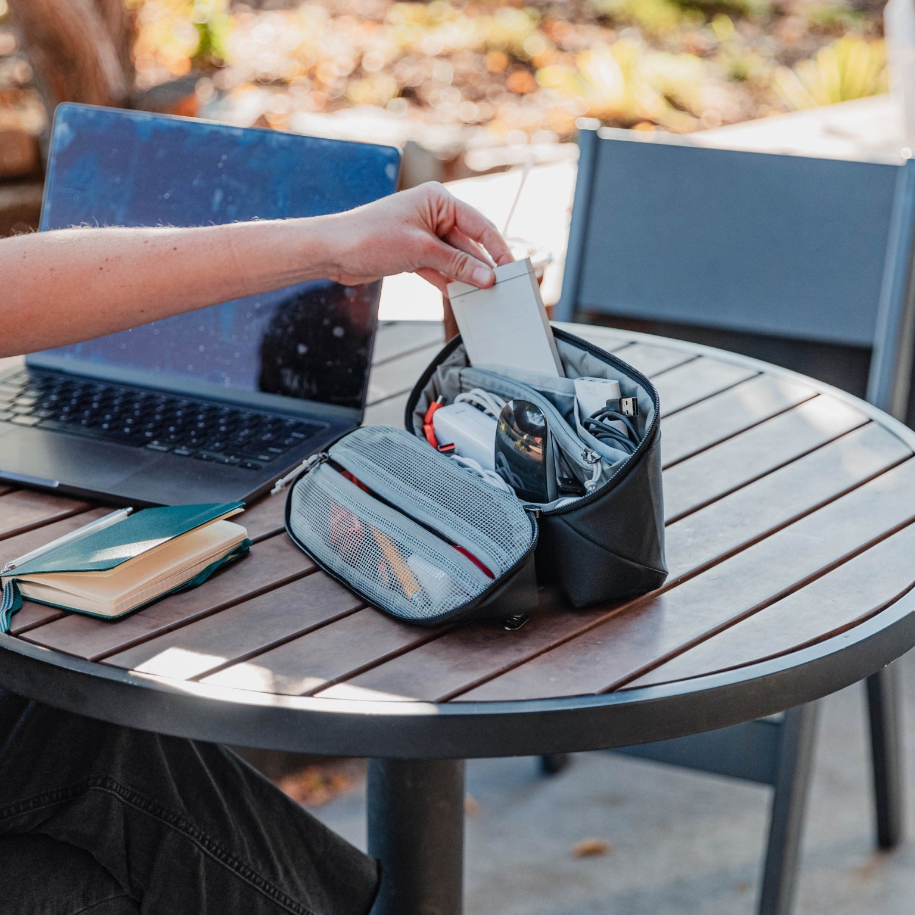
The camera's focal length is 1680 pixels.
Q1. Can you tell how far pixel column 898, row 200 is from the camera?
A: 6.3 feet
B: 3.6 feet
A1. A: 6.3 feet

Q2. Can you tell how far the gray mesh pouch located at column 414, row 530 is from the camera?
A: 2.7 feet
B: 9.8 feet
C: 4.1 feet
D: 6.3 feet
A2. C: 4.1 feet

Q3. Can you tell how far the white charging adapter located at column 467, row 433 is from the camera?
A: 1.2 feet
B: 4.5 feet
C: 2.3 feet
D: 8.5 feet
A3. B: 4.5 feet

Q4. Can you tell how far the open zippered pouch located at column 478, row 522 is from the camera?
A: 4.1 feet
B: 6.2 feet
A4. A: 4.1 feet

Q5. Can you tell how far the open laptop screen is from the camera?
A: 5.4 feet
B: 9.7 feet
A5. A: 5.4 feet

